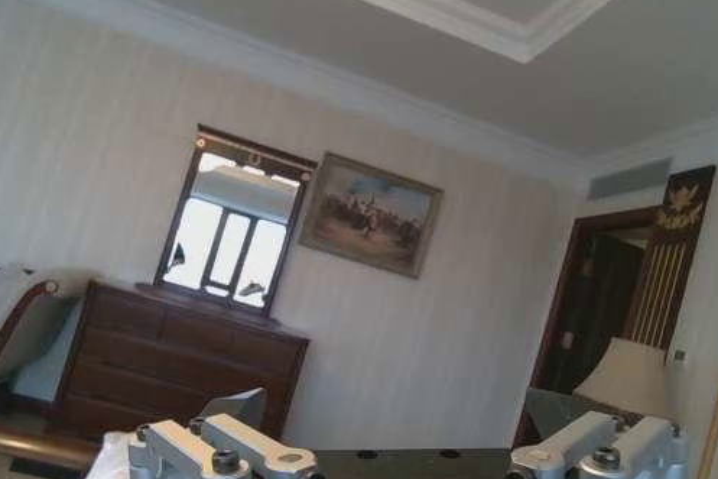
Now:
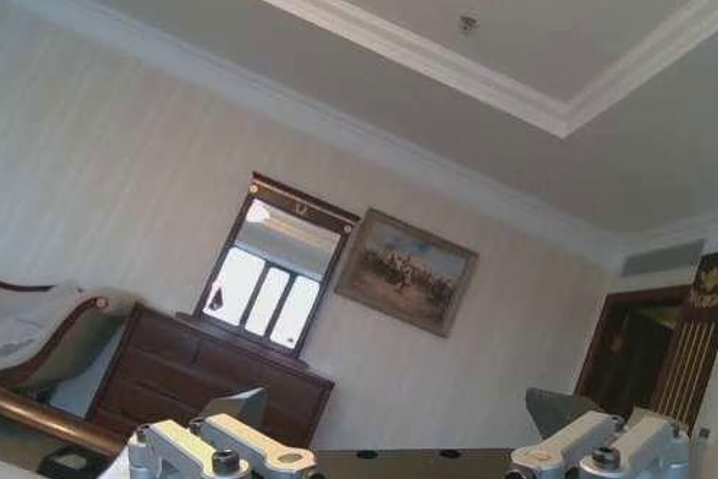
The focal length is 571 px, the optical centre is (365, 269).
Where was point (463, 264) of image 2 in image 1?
[428, 202]
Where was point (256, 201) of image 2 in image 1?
[205, 155]
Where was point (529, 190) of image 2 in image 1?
[491, 118]
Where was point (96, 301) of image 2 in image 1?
[44, 286]
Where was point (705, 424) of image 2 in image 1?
[680, 346]
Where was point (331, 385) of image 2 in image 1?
[306, 342]
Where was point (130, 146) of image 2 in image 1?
[58, 108]
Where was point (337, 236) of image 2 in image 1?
[295, 184]
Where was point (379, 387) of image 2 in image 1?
[354, 335]
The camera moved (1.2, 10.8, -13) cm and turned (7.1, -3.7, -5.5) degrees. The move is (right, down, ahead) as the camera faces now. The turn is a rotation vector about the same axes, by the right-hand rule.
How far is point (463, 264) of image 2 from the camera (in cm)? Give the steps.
Same point in image 1: (428, 202)
Lens distortion: small
Without the rotation = (428, 202) rotated by (-7.1, 3.7, 5.5) degrees = (468, 281)
Shift in y = 281 − 264 = 17 px
Pixels from centre = 281 − 269 = 12 px
Depth = (focal length × move down − pixels from centre × move ahead) ÷ shift = (571 × 10.8 − 12 × (-13)) ÷ 17 = (6166.8 − (-156)) ÷ 17 = 6322.8 ÷ 17 = 371.9 cm
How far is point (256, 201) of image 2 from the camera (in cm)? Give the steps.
Same point in image 1: (205, 155)
Lens distortion: small
Without the rotation = (205, 155) rotated by (-7.1, 3.7, 5.5) degrees = (254, 216)
Shift in y = 216 − 201 = 15 px
Pixels from centre = 216 − 269 = -53 px
Depth = (focal length × move down − pixels from centre × move ahead) ÷ shift = (571 × 10.8 − (-53) × (-13)) ÷ 15 = (6166.8 − 689) ÷ 15 = 5477.8 ÷ 15 = 365.2 cm
